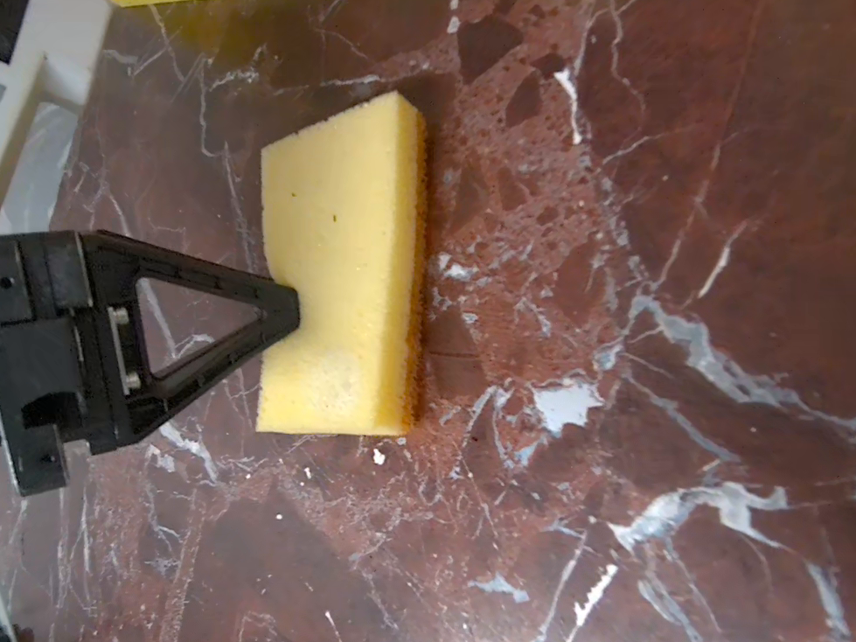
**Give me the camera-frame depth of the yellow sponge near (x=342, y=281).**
Maybe 21.9 centimeters.

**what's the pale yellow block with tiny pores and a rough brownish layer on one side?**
it's a kitchen sponge with a scrubby side.

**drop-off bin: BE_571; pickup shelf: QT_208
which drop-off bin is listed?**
the drop-off bin is BE_571.

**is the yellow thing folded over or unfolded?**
it's unfolded.

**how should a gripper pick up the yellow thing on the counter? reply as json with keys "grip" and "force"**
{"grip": "pinch it across two opposite sides near the middle", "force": "light, since it's soft and squashes easily"}

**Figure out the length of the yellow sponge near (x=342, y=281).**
I'd guess 11.5 centimeters.

